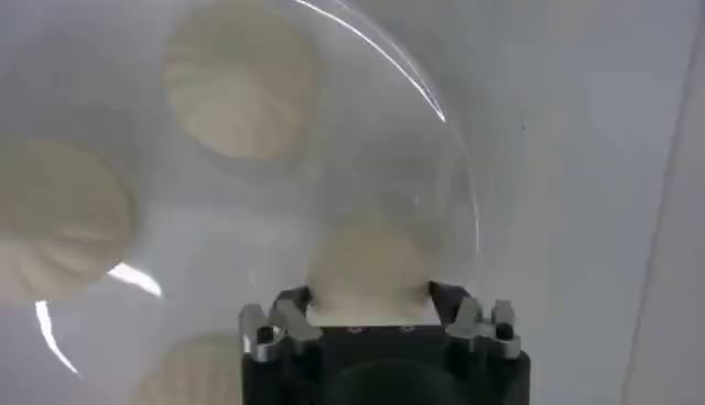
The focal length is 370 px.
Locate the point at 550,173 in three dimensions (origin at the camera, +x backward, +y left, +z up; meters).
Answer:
(-0.271, -0.145, 0.027)

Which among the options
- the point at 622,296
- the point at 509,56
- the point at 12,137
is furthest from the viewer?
the point at 622,296

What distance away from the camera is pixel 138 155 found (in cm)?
19.9

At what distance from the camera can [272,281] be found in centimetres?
22.4

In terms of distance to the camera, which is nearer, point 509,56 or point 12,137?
point 12,137

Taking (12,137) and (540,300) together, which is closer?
(12,137)

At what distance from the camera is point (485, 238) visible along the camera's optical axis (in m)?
0.26

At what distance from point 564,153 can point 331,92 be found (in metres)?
0.18

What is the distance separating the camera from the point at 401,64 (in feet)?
0.72

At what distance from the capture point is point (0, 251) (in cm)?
17.8

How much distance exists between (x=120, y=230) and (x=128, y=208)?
1.3cm

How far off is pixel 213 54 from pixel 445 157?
14.8cm

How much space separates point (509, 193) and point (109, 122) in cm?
25.6

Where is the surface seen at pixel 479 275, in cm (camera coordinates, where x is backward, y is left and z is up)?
(-26.2, -8.8, -4.7)

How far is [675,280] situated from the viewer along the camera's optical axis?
0.961 ft

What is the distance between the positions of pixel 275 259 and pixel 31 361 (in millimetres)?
141

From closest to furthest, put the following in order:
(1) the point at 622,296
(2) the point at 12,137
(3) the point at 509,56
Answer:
1. (2) the point at 12,137
2. (3) the point at 509,56
3. (1) the point at 622,296

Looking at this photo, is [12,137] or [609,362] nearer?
[12,137]

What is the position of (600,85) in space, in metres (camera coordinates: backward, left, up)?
(-0.274, -0.185, 0.094)

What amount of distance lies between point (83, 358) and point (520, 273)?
0.29m

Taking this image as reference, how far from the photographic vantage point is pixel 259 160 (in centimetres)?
21.6

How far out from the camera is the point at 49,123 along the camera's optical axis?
0.18 m

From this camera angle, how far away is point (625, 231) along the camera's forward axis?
0.966ft
